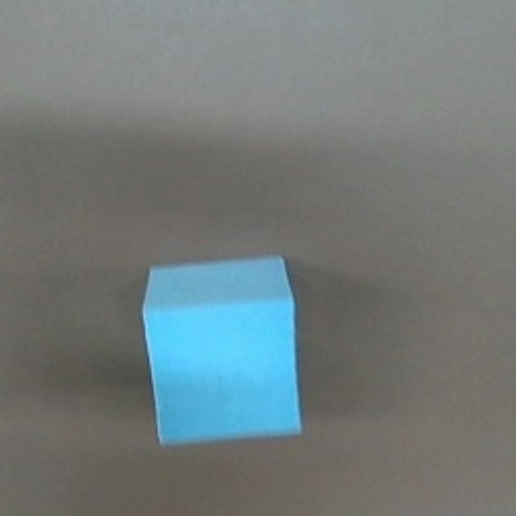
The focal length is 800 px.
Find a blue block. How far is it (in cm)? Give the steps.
Position in the image: (218, 320)
Endpoints: (150, 356), (293, 345)
Apparent size = sqrt((293 - 150)**2 + (356 - 345)**2) = 143 px
Physical size ~ 5.7 cm
Depth = focal length * physical size / apparent size = 800 * 5.7 / 143 = 31.9 cm
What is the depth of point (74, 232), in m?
0.366
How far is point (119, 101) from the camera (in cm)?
34.2
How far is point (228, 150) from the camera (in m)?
0.350
